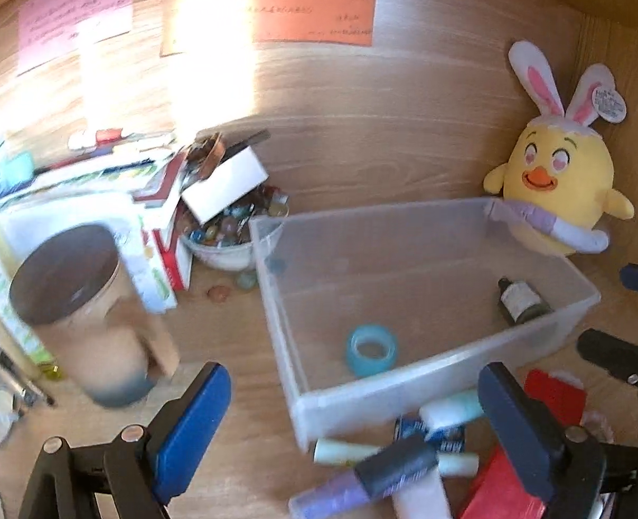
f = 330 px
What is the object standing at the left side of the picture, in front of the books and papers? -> It is a mug with a brown top and a handle on its right side.
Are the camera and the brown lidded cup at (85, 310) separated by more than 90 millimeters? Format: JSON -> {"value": true}
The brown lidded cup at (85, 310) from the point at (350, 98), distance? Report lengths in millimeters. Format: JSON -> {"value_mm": 307}
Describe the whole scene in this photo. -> A two-fingered robot gripper reaches over a cluttered wooden surface, with a clear plastic container in the middle holding a couple of small items. Around it are a mug, a pile of books and papers, a bowl of small stones, a plush toy and various tubes. Handwritten notes are stuck on the wooden panel behind.
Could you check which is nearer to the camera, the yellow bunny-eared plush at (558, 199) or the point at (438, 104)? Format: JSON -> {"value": "yellow bunny-eared plush at (558, 199)"}
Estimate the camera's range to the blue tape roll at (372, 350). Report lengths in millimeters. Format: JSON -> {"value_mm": 241}
